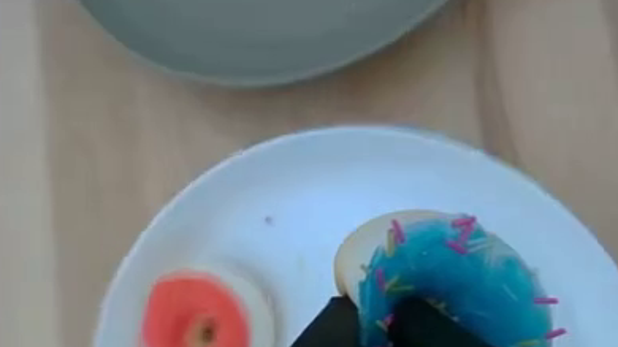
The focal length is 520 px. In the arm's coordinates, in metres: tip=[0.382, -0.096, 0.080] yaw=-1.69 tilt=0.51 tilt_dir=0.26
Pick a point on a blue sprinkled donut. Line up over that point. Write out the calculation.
Blue sprinkled donut: at (461, 300)
Spot straight below the gripper: (397, 296)
Error right in the image ≈ 0.018 m
Error up in the image ≈ 0.002 m
Image right, in the arm's axes = (cos(yaw), sin(yaw)) = (cos(-1.69), sin(-1.69)) = (-0.119, -0.993)
Image up, in the arm's axes = (-sin(yaw), cos(yaw)) = (0.993, -0.119)
Move = error right × image right + error up × image up = 0.018 × (-0.119, -0.993) + 0.002 × (0.993, -0.119) = (0.000, -0.018) m
New position = tip + move = (0.382, -0.096) + (0.000, -0.018) = (0.382, -0.114) m
Length of the move = √(0.000² + (-0.018)²) = 0.018 m
Already lined up (within 0.02 m)? 0.018 < 0.02, so yes
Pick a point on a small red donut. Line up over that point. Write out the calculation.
Small red donut: at (195, 330)
Spot straight below the gripper: (397, 296)
Error right in the image ≈ -0.072 m
Error up in the image ≈ -0.012 m
Image right, in the arm's axes = (cos(yaw), sin(yaw)) = (cos(-1.69), sin(-1.69)) = (-0.119, -0.993)
Image up, in the arm's axes = (-sin(yaw), cos(yaw)) = (0.993, -0.119)
Move = error right × image right + error up × image up = -0.072 × (-0.119, -0.993) + (-0.012) × (0.993, -0.119) = (-0.003, 0.073) m
New position = tip + move = (0.382, -0.096) + (-0.003, 0.073) = (0.379, -0.023) m
Length of the move = √((-0.003)² + 0.073²) = 0.073 m
Already lined up (within 0.02 m)? 0.073 ≥ 0.02, so no
